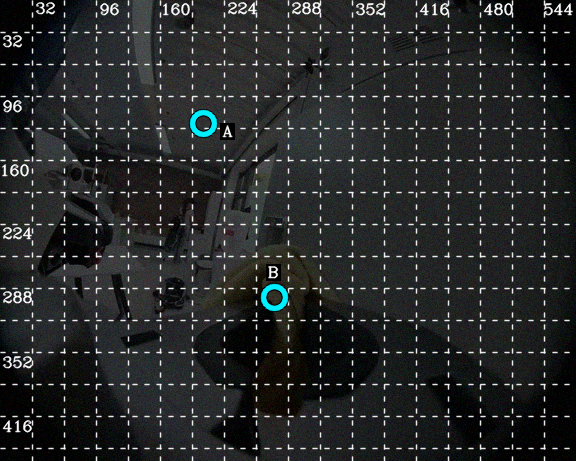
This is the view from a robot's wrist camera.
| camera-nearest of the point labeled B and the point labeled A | the point labeled B |
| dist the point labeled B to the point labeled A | 3183 mm |
